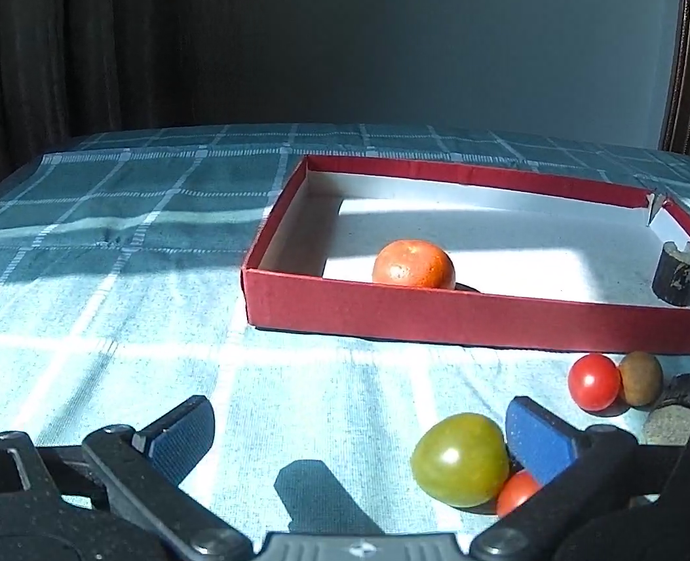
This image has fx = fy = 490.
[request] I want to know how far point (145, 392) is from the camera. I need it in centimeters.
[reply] 20 centimeters
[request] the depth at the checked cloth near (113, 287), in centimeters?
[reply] 28 centimeters
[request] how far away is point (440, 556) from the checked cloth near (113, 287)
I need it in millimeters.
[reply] 269 millimeters
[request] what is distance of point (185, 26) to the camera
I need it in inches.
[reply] 44 inches
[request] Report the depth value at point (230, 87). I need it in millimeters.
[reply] 1213 millimeters
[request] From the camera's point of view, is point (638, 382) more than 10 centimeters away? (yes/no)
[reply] yes
